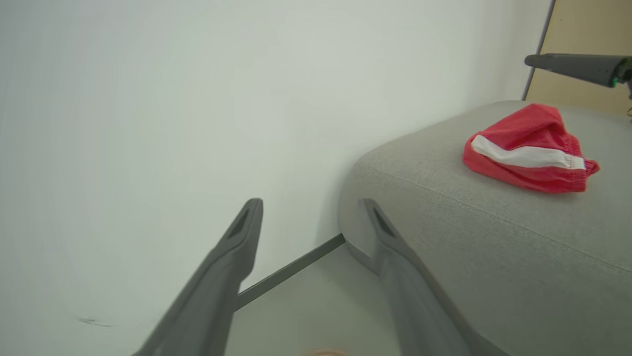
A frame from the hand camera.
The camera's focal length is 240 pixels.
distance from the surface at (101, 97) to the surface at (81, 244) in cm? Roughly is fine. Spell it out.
Twenty-two centimetres.
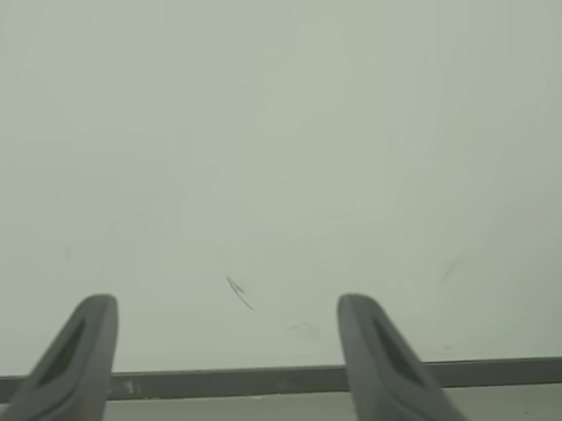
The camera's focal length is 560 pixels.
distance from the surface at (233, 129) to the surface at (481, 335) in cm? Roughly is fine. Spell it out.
Forty-three centimetres.
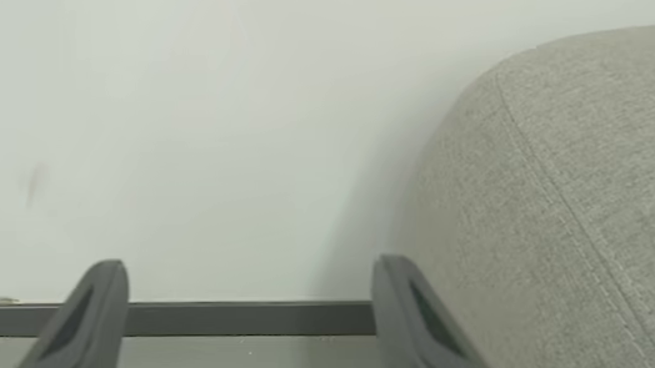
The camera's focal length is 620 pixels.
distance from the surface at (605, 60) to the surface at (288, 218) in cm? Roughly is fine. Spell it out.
Twenty-six centimetres.
